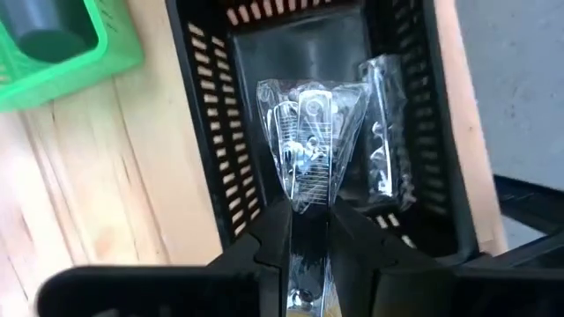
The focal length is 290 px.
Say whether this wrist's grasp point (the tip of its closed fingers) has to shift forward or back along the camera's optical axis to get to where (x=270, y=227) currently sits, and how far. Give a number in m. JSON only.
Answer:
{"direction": "back", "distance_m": 0.032}

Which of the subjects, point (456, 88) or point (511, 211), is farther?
point (511, 211)

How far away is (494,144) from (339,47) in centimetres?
102.7

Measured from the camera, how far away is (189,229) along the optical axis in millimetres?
194

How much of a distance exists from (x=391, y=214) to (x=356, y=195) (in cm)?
2.3

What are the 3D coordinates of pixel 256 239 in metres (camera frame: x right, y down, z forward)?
(-0.006, 0.020, 0.070)

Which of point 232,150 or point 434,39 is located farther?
point 232,150

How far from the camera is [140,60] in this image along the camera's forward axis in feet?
0.58

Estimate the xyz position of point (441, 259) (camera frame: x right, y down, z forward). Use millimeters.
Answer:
(73, 45, 129)

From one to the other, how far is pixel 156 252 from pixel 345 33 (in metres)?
0.19

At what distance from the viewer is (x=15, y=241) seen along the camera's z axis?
208 mm

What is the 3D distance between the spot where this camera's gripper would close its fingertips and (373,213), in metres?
0.08

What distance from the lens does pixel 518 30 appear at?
2.971 feet

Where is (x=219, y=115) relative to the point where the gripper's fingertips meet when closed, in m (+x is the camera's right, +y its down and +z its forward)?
(-0.043, -0.041, 0.041)

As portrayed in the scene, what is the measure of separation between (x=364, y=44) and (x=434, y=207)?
0.10 meters

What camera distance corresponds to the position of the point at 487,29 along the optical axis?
91.3cm

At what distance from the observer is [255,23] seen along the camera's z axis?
0.17 m

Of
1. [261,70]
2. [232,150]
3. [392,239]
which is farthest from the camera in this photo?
[261,70]

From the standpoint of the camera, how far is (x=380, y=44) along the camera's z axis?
162mm

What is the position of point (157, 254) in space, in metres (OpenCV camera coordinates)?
(-0.087, 0.066, 0.198)

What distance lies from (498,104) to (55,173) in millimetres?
1155

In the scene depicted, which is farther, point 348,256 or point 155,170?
point 155,170

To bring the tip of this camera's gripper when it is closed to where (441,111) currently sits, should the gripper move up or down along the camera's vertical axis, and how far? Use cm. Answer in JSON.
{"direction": "up", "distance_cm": 3.9}

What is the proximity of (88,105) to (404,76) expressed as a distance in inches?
7.83

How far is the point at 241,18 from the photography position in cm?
16.4

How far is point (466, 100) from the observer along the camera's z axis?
6.70 inches

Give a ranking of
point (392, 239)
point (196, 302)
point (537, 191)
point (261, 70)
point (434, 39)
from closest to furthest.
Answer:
point (196, 302), point (392, 239), point (434, 39), point (261, 70), point (537, 191)
